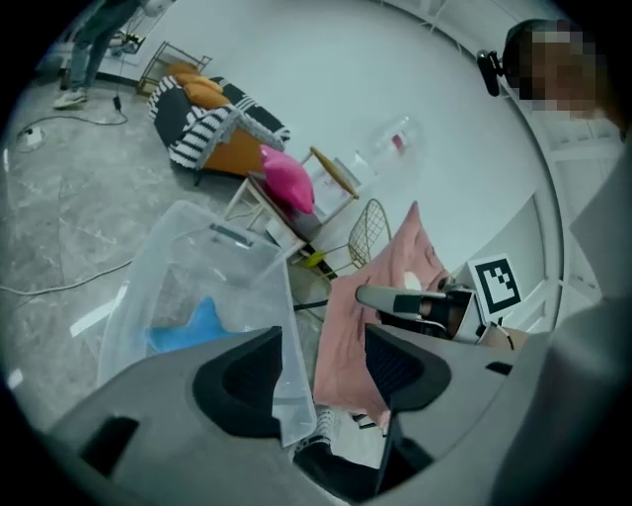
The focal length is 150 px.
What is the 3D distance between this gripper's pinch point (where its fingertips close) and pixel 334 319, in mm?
445

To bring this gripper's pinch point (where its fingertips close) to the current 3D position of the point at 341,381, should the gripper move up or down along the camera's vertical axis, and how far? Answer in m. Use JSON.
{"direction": "down", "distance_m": 0.299}

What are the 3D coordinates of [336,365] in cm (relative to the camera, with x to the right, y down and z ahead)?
(4.2, 32.6, 37.6)

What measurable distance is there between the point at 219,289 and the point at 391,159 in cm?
119.9

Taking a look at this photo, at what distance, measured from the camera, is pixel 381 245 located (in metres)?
1.154

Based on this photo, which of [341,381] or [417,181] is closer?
[341,381]

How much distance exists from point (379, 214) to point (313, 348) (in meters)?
1.026

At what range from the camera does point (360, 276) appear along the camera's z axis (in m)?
0.588

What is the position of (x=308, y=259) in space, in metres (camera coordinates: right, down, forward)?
(-0.112, 0.050, 1.261)

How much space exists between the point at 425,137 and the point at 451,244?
0.875 metres

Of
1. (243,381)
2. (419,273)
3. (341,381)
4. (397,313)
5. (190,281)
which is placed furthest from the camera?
(419,273)

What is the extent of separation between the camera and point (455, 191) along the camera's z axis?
0.901 metres

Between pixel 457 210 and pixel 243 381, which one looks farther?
pixel 457 210

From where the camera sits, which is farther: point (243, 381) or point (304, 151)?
point (304, 151)

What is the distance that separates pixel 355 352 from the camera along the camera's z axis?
1.160 ft

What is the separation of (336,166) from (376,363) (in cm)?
97.9

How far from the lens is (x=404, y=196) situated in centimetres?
102.9

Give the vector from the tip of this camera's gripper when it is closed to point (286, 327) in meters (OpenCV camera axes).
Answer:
(-0.112, 0.169, 0.305)

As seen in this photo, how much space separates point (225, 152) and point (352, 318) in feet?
3.590

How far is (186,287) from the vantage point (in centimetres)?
37.5

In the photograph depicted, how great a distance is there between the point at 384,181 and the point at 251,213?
1.059 m

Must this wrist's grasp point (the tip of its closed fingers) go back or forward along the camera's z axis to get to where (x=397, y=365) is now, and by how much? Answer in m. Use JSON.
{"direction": "back", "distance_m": 0.053}

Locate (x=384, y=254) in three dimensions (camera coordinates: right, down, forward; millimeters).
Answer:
(235, 3, 534)

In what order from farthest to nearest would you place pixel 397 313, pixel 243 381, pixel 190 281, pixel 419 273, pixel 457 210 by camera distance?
pixel 457 210
pixel 419 273
pixel 190 281
pixel 397 313
pixel 243 381

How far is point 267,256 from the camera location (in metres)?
0.595

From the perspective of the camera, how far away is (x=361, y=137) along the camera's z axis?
0.890 m

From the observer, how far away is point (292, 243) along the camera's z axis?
1073 millimetres
